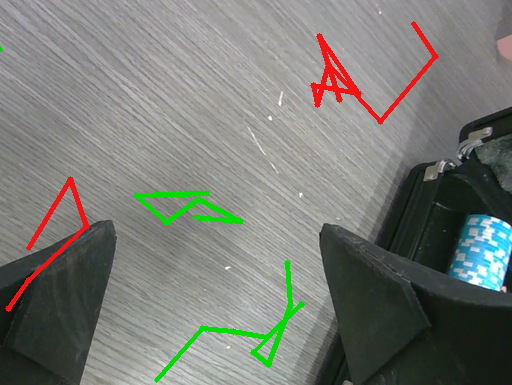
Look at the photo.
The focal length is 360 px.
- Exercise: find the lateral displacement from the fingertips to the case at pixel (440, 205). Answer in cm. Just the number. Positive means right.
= 18.2
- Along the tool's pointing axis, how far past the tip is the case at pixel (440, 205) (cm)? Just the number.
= 9.2
